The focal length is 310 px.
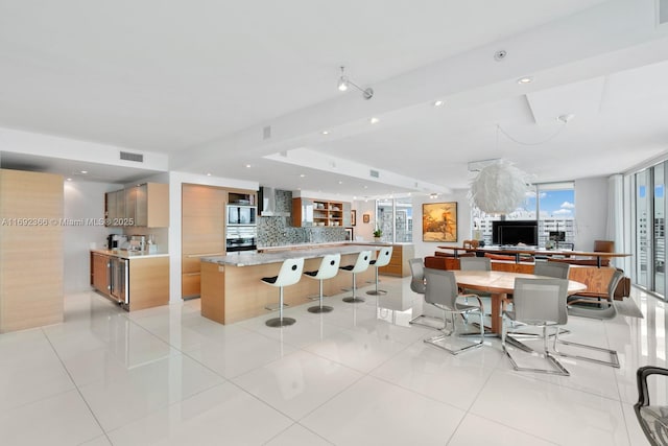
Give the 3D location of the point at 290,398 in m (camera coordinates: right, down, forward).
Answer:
(-0.34, 1.39, 2.48)

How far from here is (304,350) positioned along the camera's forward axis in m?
3.44

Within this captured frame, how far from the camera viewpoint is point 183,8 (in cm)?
183

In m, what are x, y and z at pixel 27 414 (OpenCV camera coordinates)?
(-2.24, 1.39, 2.28)

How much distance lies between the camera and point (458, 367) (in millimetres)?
3031

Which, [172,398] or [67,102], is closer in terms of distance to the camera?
[172,398]

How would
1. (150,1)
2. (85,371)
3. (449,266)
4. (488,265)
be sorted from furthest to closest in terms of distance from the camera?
(449,266) → (488,265) → (85,371) → (150,1)

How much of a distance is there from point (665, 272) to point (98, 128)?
9.18 m

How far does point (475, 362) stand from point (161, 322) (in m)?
4.16

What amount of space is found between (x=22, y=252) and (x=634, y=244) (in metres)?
11.4

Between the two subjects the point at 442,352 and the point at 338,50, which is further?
the point at 442,352

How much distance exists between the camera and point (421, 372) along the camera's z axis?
9.54 feet

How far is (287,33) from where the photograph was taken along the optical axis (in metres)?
2.08

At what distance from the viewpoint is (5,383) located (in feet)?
8.95

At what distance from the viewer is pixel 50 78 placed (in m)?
2.65

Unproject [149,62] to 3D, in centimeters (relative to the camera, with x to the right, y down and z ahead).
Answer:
(-142, -124, 242)

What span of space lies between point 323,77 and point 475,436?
9.48 ft

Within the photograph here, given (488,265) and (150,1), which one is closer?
(150,1)

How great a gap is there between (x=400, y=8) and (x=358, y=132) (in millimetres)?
1540

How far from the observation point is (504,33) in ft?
6.77

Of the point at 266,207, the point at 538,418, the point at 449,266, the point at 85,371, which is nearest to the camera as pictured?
the point at 538,418

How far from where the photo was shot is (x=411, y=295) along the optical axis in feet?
20.4

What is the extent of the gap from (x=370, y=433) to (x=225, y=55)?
285 centimetres
